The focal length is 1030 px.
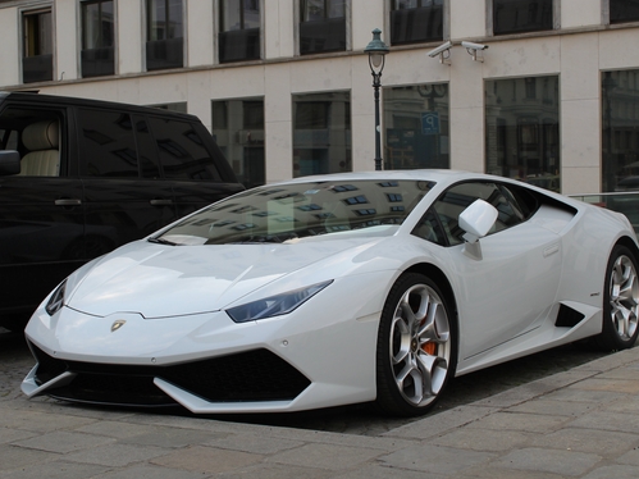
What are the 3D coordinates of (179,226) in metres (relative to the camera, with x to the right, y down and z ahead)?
(-0.81, -0.08, 5.96)

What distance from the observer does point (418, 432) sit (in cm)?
423

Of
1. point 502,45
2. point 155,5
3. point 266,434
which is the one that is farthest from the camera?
point 155,5

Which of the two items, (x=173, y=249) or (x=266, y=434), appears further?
(x=173, y=249)

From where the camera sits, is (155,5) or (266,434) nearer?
(266,434)

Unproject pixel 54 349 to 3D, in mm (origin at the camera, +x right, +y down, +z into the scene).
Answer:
(-1221, 504, 4737)

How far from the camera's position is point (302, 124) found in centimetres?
2756

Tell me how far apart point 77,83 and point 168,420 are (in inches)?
1128

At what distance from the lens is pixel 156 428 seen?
13.9 ft

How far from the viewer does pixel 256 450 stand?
12.6 feet

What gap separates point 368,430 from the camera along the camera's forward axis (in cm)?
451

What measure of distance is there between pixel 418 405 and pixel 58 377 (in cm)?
167

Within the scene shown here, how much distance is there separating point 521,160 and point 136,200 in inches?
721

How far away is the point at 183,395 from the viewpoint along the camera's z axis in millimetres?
4416

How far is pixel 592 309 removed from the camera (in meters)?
6.10

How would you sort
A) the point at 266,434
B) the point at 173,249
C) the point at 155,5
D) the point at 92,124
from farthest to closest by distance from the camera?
1. the point at 155,5
2. the point at 92,124
3. the point at 173,249
4. the point at 266,434

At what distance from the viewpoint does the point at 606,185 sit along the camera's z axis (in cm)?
2345

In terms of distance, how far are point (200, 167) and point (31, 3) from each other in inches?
1065

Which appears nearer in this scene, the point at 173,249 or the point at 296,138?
the point at 173,249

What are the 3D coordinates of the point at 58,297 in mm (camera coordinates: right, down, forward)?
(-1335, 298, 5255)

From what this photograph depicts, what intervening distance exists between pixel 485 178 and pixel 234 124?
76.2ft

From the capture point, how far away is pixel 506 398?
4.76 m

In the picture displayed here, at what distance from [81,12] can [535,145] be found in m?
15.2
